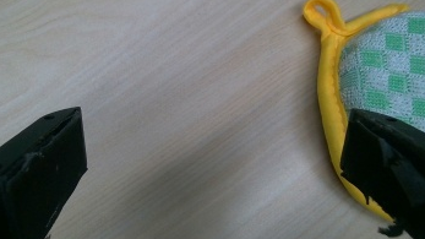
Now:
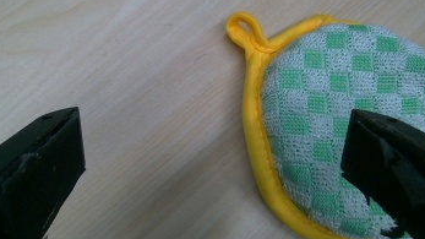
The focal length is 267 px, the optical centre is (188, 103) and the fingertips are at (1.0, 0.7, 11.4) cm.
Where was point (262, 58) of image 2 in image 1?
[338, 40]
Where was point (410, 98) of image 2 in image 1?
out of view
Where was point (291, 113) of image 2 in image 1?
[373, 89]
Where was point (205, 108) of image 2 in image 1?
[278, 83]
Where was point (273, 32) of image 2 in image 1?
[347, 18]
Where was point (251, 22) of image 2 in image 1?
[330, 5]
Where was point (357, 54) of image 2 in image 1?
out of view
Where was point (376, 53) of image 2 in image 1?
out of view
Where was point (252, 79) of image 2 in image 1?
[329, 58]
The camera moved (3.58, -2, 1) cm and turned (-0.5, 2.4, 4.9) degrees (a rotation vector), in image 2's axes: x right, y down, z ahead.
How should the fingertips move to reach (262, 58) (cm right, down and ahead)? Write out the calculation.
Match in image 1: (338, 40)
Lens distortion: small
Corrected for the turn = (338, 40) rotated by (0.5, -2.4, -4.9) degrees = (318, 27)
Shift in x = 318 - 262 = 56 px
Pixels from centre = 318 - 188 = 130 px
Depth = (focal length * move right - pixels from centre * move ahead) / shift = (267 * 3.58 - 130 * 1) / 56 = (955.86 - 130) / 56 = 825.86 / 56 = 14.7 cm
Right of the camera = (x - centre x) * depth / focal length = (262 - 188) * 14.7 / 267 = 4.1 cm
Down from the camera = (y - centre y) * depth / focal length = (58 - 103) * 14.7 / 267 = -2.5 cm
From the fingertips = (right, down, depth) - fingertips = (4.1, -2.5, 14.7) - (1.0, 0.7, 11.4) = (3.1, -3.2, 3.3) cm
Would the fingertips close on that exact spot? no
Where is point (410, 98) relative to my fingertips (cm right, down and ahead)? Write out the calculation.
Match in image 1: out of view, so can't triangulate
Estimated depth: about 12.7 cm
Right of the camera = (x - centre x) * depth / focal length = (410 - 188) * 12.7 / 267 = 10.6 cm
Down from the camera = (y - centre y) * depth / focal length = (98 - 103) * 12.7 / 267 = -0.2 cm
From the fingertips = (right, down, depth) - fingertips = (10.6, -0.2, 12.7) - (1.0, 0.7, 11.4) = (9.6, -0.9, 1.3) cm
Would the fingertips close on that exact spot? no
